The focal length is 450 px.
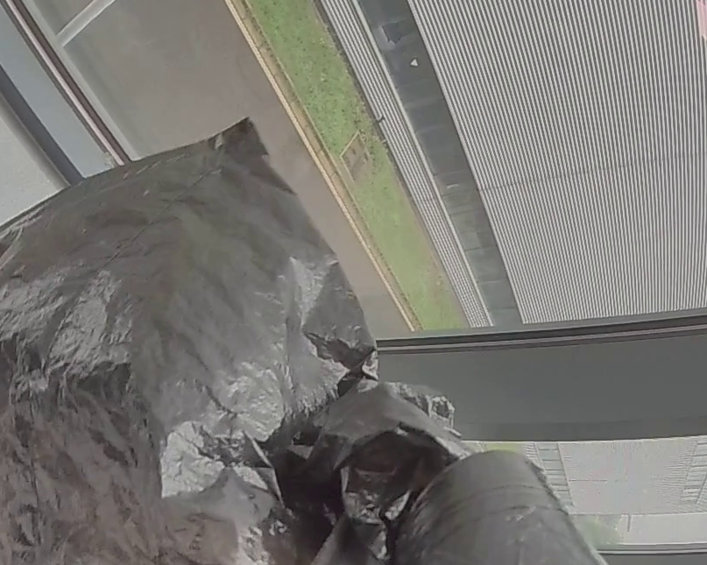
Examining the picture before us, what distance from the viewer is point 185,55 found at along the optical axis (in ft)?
1.760

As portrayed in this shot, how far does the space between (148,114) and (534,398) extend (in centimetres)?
70.7

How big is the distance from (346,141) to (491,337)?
40.1 cm

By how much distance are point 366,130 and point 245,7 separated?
218mm

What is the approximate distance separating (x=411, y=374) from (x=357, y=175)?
0.355 m

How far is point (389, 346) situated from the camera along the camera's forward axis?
0.840m

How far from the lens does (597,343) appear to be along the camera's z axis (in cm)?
63.8

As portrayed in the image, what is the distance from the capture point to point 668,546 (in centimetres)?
130.5

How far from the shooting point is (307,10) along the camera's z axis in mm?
490

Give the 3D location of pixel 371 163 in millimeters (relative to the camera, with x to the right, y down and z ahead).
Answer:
(25, -165, 621)

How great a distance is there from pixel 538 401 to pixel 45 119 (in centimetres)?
84.4

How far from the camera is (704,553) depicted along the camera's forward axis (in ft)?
4.010

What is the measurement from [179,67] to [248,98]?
0.103 meters

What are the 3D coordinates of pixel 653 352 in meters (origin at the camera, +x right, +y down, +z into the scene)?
(0.435, 0.106, 0.581)

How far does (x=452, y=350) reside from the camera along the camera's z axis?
0.766 meters

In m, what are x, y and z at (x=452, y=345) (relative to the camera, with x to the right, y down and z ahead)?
(0.171, 0.110, 0.774)

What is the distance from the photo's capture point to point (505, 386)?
0.671 m

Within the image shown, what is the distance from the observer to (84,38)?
1.802 ft
